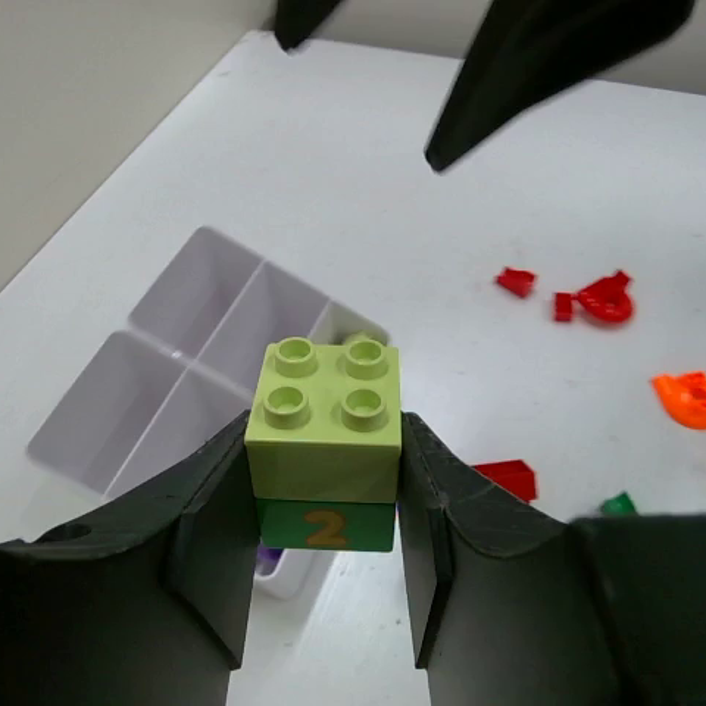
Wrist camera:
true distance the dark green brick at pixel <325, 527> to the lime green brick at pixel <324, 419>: 28 millimetres
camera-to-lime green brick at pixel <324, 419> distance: 119 millimetres
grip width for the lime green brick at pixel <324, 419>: 31 millimetres
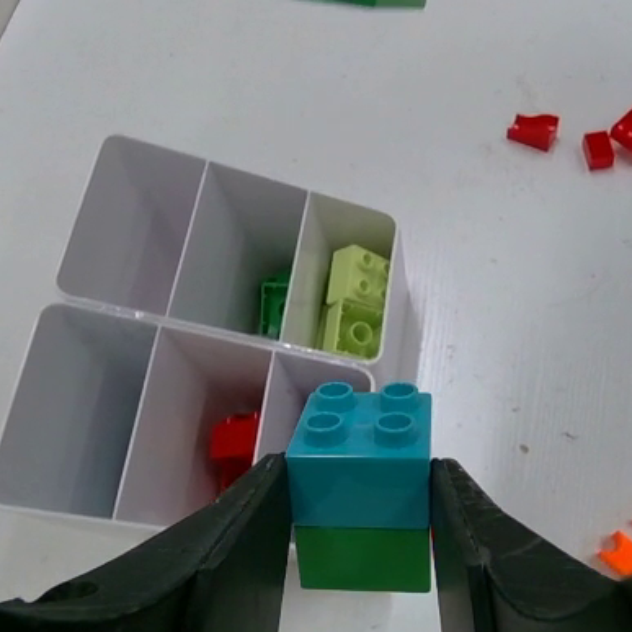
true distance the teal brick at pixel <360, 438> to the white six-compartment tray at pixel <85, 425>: 230 millimetres
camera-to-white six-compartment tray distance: 320 millimetres
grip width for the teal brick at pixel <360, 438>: 31 millimetres
